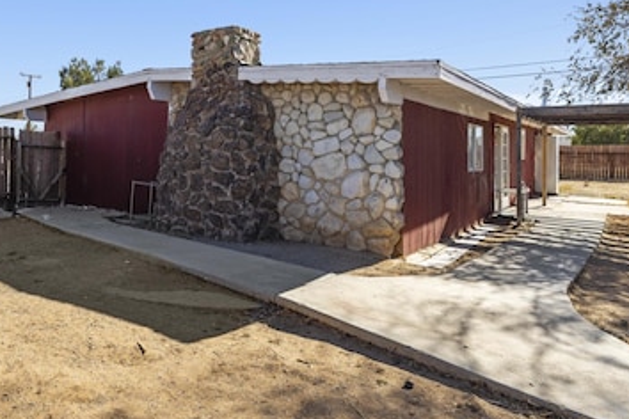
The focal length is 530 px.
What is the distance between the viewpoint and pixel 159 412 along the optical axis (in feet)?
10.5

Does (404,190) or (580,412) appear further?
(404,190)

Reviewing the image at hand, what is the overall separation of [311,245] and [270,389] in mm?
4478

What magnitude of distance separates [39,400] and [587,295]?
19.5ft

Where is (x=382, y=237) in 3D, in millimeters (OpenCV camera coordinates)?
(903, 357, 7748)

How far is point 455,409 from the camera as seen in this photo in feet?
11.9

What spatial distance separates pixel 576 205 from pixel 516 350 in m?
14.0

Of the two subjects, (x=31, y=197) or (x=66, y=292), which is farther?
(x=31, y=197)

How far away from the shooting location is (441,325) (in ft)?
16.2

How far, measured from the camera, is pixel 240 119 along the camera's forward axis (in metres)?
8.03

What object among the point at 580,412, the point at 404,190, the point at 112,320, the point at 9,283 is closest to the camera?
the point at 580,412

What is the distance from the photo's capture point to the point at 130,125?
10628 mm

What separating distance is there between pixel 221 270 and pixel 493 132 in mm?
8960

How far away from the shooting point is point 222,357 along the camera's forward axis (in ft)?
13.5

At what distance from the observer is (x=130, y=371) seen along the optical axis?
3.68 m

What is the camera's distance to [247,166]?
7.99 meters

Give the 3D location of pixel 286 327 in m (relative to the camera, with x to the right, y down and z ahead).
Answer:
(-0.28, 1.05, 4.91)

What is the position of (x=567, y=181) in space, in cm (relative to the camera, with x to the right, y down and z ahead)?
(1240, -156, 2887)

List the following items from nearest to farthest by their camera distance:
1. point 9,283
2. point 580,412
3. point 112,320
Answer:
point 580,412 < point 112,320 < point 9,283

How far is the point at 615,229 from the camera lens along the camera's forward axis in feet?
41.4

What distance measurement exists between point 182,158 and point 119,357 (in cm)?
520

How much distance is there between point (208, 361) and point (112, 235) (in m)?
4.61

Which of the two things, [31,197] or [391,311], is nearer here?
[391,311]
